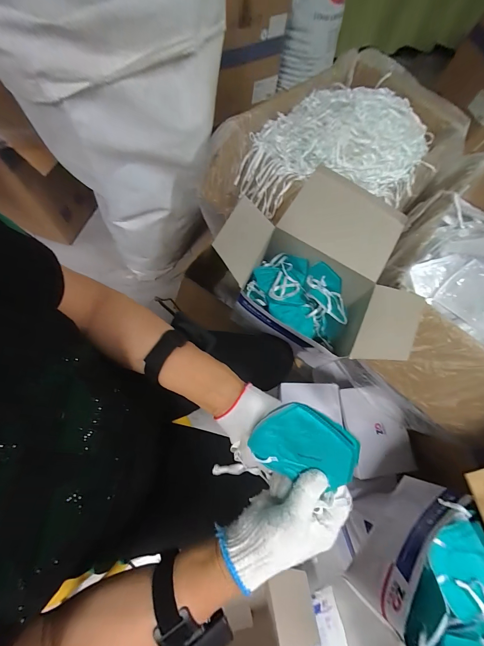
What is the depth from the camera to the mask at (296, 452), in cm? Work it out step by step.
Edges: (255, 426), (353, 475)
Actual size parallel to the image plane ≈ 10.8 cm
Apparent size = √((353 - 255)² + (475 - 426)²) = 110 px
Focal length ≈ 280 px
Depth = focal length × actual size / apparent size = 280 × 10.8 / 110 = 27.5 cm
